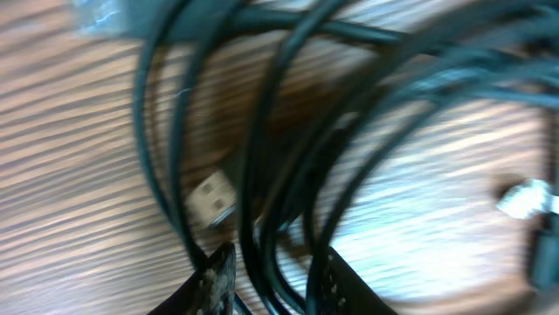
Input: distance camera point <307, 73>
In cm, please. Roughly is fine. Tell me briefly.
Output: Measured from the camera, point <307, 73> is 8 cm away.
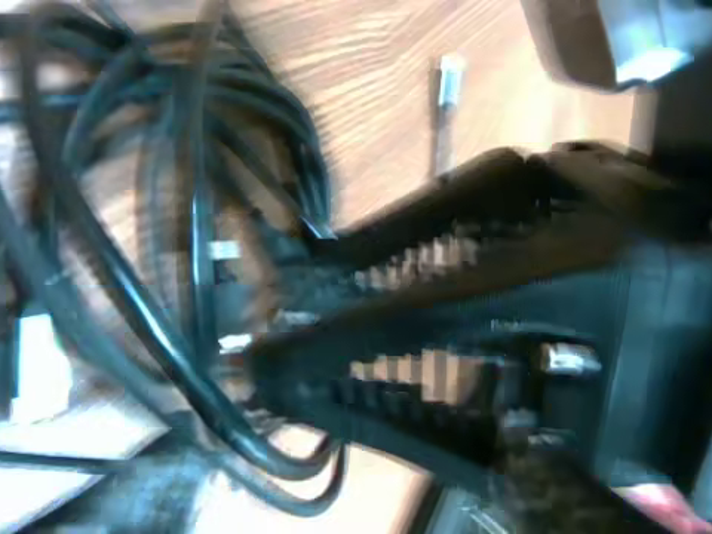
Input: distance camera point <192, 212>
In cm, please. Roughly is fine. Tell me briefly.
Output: Measured from the camera, point <192, 212> is 15 cm away.
